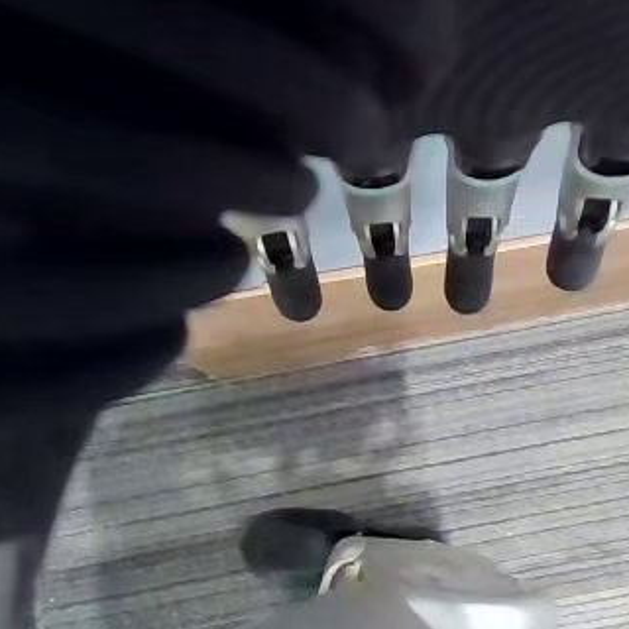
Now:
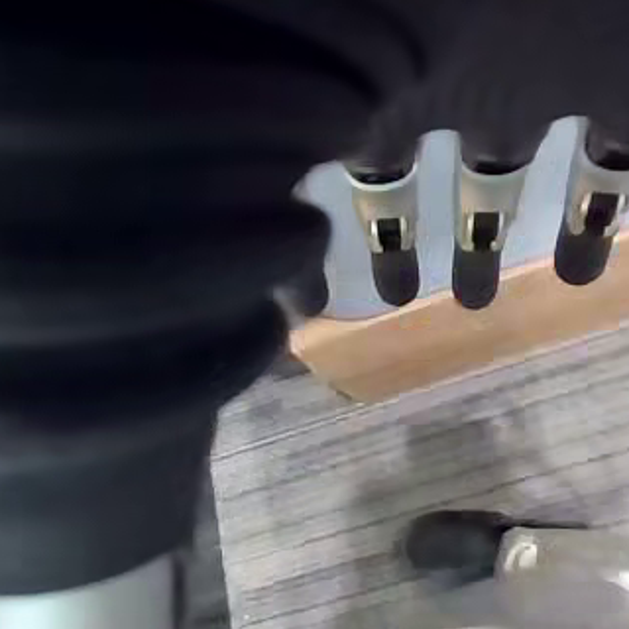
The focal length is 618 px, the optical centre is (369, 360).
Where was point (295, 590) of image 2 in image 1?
[114, 575]
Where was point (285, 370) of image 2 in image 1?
hidden
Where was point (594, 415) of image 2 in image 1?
[452, 419]
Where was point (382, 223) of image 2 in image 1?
moved
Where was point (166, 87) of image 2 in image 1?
on the gripper
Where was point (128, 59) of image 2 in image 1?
on the gripper
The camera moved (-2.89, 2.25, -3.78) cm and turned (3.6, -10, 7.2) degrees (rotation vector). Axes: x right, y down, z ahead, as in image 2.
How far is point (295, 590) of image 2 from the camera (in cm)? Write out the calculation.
Same point in image 1: (114, 575)
Lens distortion: small
Corrected for the turn = (114, 575) rotated by (-3.6, 10, -7.2) degrees = (258, 630)
Disparity in y = 630 - 590 = 40 px
Pixels from centre = 630 - 360 = 270 px
Depth = (focal length * move down - pixels from centre * move ahead) / disparity = (618 * 2.25 - 270 * (-3.78)) / 40 = (1390.5 - (-1020.6)) / 40 = 2411.1 / 40 = 60.3 cm
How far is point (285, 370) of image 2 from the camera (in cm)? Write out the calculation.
Same point in image 1: hidden, so can't triangulate
Estimated depth: about 66.9 cm
